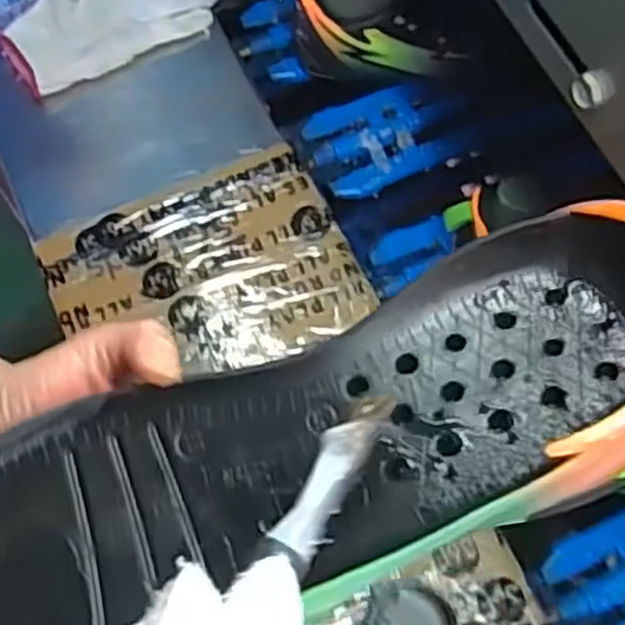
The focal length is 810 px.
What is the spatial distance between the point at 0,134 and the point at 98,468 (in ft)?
2.208

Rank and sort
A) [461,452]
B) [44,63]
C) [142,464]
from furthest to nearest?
1. [44,63]
2. [142,464]
3. [461,452]

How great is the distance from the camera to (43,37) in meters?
0.707

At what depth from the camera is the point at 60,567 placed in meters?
0.287

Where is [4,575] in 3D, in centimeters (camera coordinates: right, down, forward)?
(-11.0, 9.4, 28.8)

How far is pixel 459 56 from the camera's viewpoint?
720mm

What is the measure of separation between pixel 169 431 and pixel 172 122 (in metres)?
0.493

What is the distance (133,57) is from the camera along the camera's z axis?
2.407ft

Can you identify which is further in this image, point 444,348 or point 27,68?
point 27,68

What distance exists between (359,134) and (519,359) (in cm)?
50.7

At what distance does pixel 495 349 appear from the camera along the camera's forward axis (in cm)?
28.5

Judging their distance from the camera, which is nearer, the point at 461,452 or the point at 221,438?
the point at 461,452

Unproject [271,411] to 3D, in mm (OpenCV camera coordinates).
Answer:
(-15, 35, 290)

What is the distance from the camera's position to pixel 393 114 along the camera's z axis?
30.12 inches

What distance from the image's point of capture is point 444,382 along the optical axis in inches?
11.10

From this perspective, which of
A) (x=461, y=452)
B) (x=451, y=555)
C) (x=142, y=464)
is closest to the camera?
(x=461, y=452)

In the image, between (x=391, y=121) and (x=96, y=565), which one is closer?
(x=96, y=565)

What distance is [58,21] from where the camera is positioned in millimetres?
727

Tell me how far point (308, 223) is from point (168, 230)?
0.119m

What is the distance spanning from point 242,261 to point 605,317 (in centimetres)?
42.9

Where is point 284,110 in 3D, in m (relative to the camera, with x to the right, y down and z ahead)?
(-0.034, -0.238, 0.947)

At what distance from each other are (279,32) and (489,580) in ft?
1.740

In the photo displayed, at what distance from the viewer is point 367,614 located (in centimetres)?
58.6
